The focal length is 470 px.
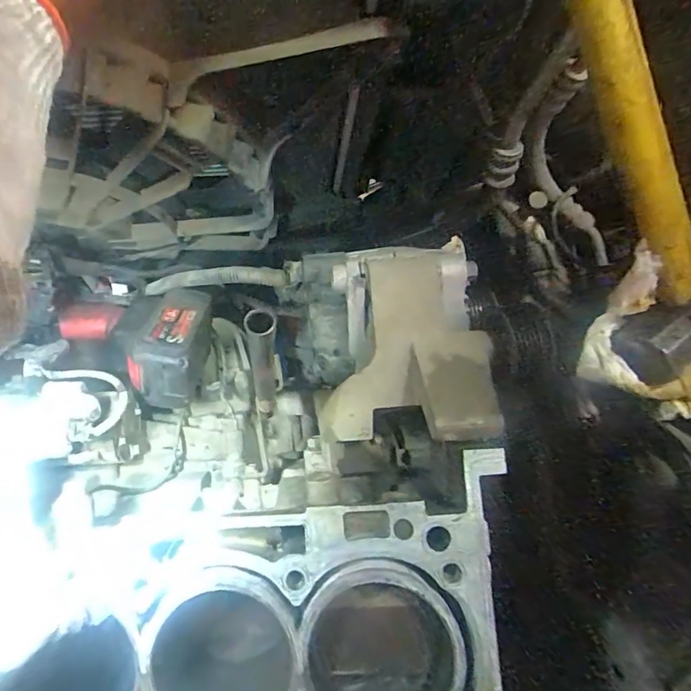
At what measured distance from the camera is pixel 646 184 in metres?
0.326

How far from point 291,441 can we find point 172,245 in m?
0.251

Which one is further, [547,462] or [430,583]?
[547,462]

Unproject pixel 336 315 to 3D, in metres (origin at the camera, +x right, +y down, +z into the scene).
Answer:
(-0.012, -0.027, 0.398)

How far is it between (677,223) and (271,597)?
35.0 cm

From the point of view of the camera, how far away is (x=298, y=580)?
1.003 ft

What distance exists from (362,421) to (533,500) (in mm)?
173

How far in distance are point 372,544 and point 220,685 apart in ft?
0.552

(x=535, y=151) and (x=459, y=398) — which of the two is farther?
(x=535, y=151)

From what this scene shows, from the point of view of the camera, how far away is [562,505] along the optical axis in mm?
411

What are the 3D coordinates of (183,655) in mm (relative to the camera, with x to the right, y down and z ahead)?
(-127, 233, 361)

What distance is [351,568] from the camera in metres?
0.304

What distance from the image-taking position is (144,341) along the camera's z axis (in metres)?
0.405

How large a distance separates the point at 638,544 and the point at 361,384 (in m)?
0.219

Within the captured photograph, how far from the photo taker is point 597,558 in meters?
0.393

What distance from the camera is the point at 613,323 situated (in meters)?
0.374

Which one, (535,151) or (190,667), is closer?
(190,667)

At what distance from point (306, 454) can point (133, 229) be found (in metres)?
0.297

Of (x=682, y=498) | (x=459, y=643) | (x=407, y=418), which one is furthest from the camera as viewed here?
(x=407, y=418)

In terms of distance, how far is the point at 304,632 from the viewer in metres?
0.303

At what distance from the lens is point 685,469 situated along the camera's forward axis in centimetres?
33.7

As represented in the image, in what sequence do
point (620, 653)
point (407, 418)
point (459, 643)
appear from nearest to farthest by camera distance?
1. point (459, 643)
2. point (620, 653)
3. point (407, 418)

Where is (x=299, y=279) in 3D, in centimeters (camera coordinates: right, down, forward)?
(-4.5, -6.2, 41.6)
